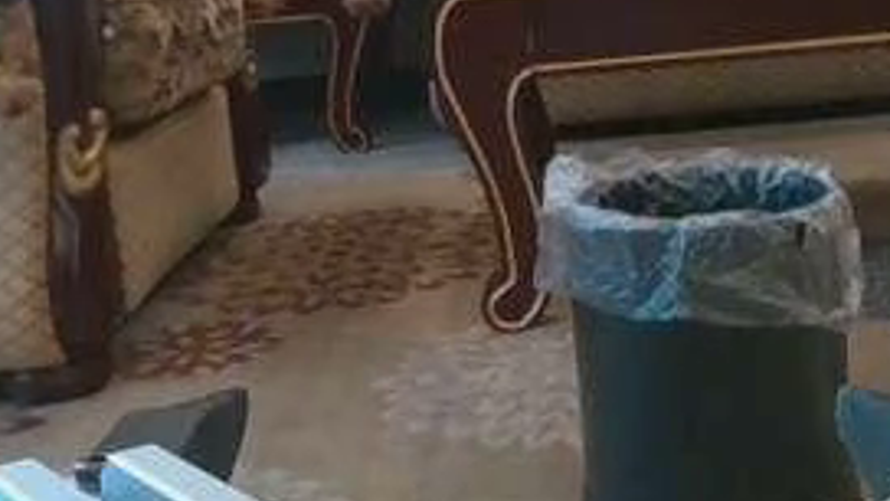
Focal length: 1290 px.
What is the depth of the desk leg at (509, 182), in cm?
154.3
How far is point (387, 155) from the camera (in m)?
2.789
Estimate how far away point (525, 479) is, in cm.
114.2
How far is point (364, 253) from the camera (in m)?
1.987
